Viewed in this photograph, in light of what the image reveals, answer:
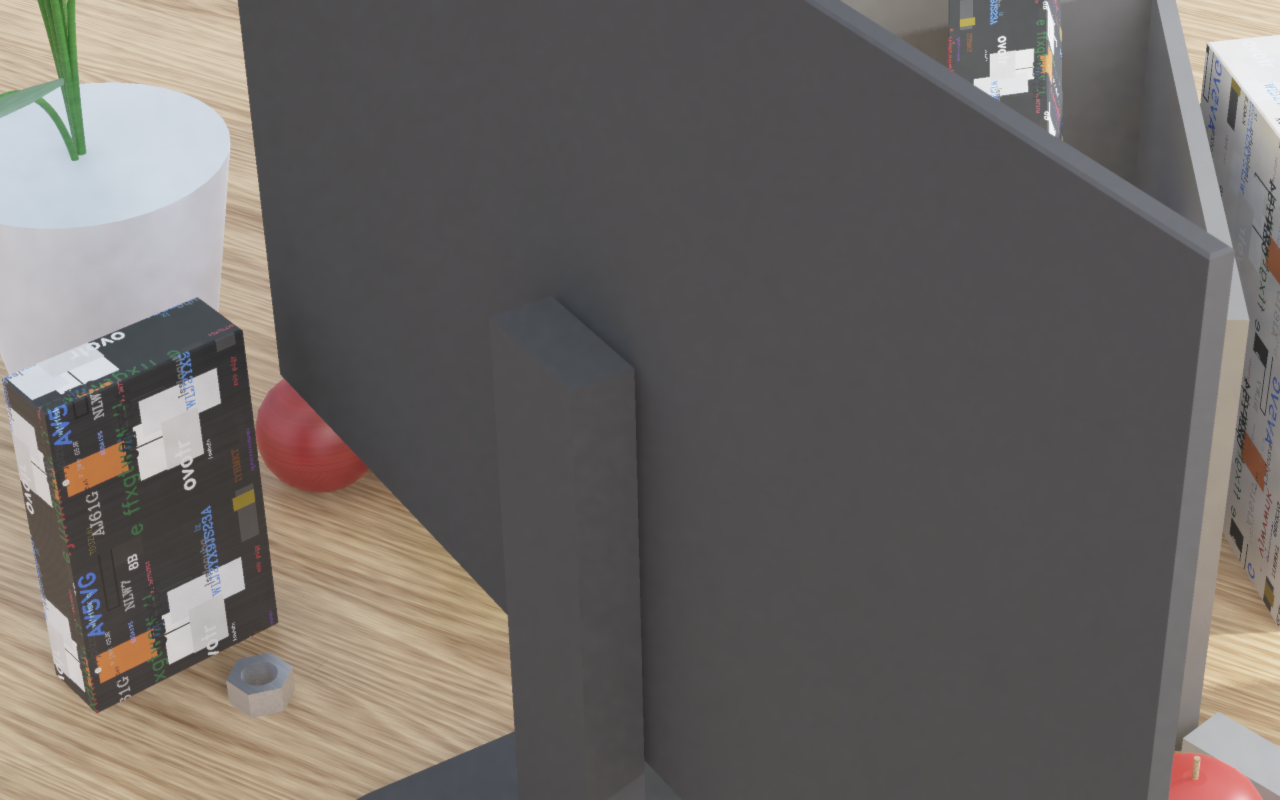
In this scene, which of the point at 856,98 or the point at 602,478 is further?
the point at 602,478

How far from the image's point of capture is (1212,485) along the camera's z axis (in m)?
1.092

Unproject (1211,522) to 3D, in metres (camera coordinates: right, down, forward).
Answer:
(0.231, 0.049, 1.102)

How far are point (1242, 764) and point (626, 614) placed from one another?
1.019ft

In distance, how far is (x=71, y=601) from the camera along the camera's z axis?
3.853ft

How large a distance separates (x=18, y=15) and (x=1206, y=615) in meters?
0.971

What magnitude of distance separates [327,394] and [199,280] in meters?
0.192

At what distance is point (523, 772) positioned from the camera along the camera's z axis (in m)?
1.062

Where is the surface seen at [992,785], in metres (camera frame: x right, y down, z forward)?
(0.104, 0.114, 0.806)

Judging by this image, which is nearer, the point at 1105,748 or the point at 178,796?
the point at 1105,748

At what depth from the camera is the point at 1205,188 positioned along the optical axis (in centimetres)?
113.0

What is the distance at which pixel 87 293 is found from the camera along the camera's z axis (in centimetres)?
132.2

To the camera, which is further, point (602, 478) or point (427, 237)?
point (427, 237)

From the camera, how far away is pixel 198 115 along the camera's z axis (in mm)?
1383

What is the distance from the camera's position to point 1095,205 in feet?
2.203

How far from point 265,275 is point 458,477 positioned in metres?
0.444

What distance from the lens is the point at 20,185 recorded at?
1327mm
